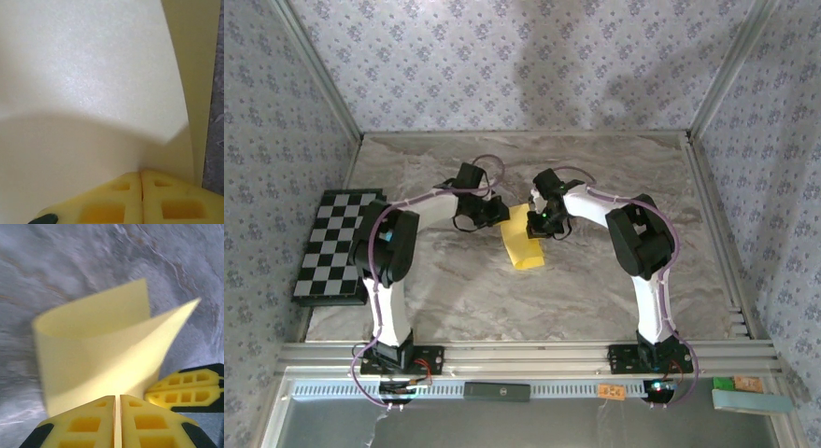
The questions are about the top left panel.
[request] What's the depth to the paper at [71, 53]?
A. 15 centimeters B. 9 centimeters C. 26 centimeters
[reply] B
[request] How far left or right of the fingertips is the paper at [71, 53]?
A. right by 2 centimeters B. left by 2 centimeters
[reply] B
